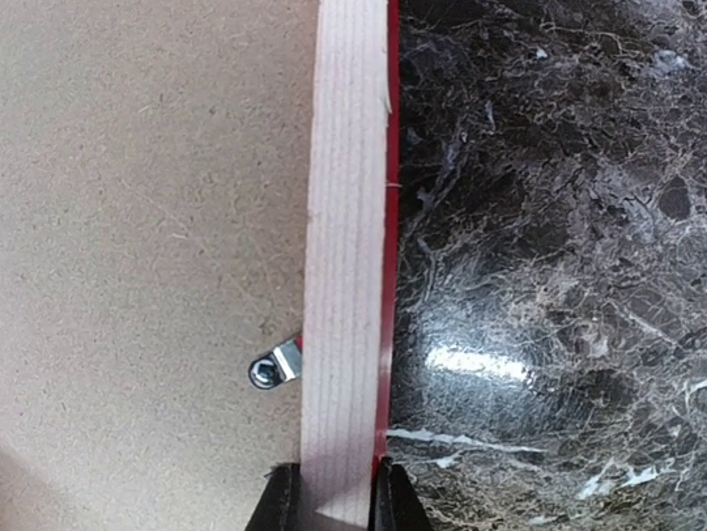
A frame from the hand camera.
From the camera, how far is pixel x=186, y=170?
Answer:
13.5 centimetres
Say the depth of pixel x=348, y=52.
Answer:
7.7 centimetres
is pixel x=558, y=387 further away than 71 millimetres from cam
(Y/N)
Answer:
Y
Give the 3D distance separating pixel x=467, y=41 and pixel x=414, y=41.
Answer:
2.0 centimetres
